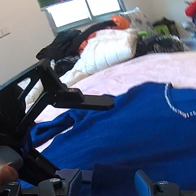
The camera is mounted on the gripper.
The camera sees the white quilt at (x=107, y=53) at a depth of 0.904 m.
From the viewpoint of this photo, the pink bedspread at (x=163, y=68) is 0.632 m away.
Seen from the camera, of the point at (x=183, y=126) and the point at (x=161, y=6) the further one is the point at (x=161, y=6).
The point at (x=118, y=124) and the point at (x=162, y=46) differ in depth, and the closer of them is the point at (x=118, y=124).
